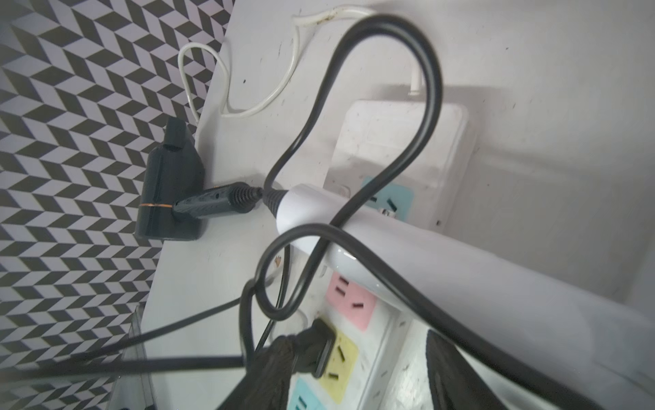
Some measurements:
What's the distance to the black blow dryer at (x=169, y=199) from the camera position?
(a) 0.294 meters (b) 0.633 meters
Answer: a
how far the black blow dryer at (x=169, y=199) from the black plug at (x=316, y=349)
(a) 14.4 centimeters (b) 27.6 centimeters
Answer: b
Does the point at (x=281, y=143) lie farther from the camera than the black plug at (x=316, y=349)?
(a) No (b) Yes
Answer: b
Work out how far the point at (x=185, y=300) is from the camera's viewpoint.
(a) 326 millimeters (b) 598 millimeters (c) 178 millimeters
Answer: a
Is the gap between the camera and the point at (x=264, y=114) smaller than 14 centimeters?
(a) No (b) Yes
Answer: a
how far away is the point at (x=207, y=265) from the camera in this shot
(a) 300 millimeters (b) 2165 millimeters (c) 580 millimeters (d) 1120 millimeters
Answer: a
